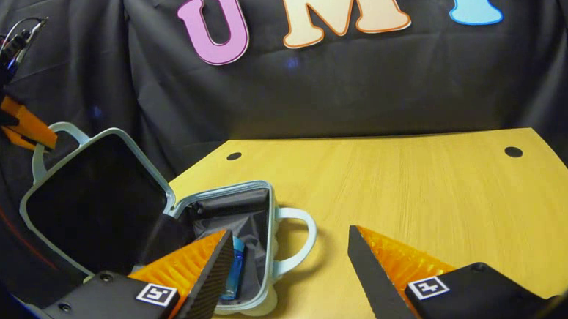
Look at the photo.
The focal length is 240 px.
What's the distance from my viewpoint to the surface at (303, 306)?
Options: 11 inches | 22 inches
11 inches
Depth-wise, which is further back, the surface at (241, 162) or the surface at (308, 17)?
Options: the surface at (241, 162) | the surface at (308, 17)
the surface at (241, 162)
Which is farther out, the surface at (338, 136) or the surface at (445, 208)?
Options: the surface at (445, 208) | the surface at (338, 136)
the surface at (338, 136)
